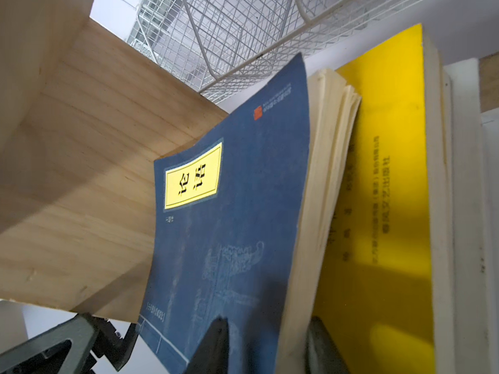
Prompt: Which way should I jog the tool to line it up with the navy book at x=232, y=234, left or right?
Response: left

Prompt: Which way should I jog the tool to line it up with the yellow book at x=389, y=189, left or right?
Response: right

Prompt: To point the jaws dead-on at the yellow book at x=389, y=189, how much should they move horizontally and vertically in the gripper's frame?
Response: right by 4.1 centimetres / up by 4.2 centimetres

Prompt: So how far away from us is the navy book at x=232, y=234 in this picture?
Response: 11.9 centimetres

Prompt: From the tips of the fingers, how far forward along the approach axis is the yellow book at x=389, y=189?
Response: 1.5 centimetres

